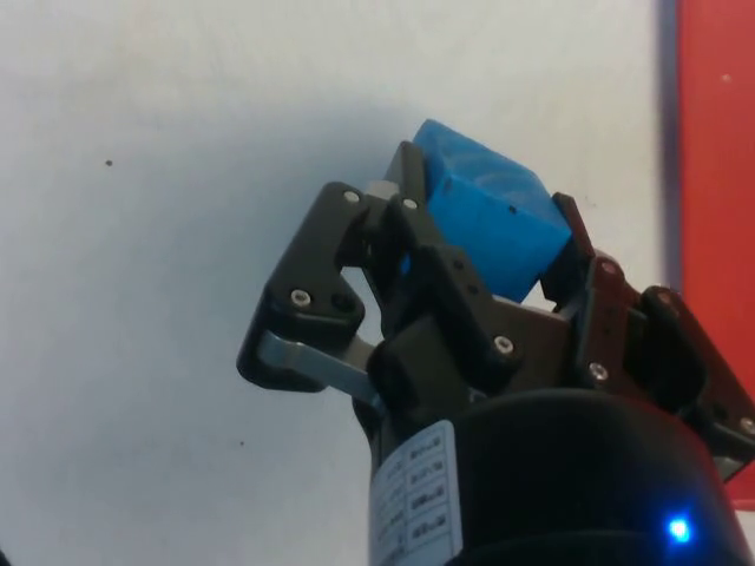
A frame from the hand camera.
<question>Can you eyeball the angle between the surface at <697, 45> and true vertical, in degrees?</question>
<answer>~89 deg</answer>
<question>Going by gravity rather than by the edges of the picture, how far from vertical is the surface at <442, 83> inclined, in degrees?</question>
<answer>~90 deg</answer>
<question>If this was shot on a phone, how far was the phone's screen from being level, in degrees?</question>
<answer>~31 deg</answer>
